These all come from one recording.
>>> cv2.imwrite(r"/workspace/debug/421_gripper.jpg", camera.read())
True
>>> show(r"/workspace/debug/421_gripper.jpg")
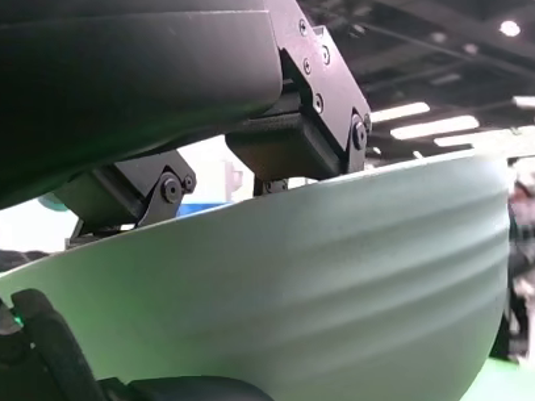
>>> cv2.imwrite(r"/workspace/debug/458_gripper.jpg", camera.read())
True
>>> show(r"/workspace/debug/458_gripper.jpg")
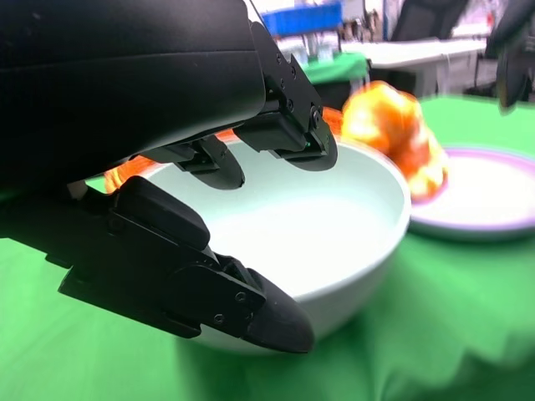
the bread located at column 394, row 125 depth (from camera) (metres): 0.39
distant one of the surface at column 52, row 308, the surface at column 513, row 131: surface at column 513, row 131
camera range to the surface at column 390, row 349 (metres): 0.21
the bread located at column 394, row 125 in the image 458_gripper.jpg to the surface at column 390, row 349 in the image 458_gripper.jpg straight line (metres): 0.26
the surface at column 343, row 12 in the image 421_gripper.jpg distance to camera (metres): 4.31
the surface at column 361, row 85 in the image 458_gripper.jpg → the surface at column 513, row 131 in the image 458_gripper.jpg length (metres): 0.62
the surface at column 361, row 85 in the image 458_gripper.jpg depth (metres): 1.07
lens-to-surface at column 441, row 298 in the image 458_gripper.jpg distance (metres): 0.25
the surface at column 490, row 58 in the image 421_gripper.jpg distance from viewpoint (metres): 4.76
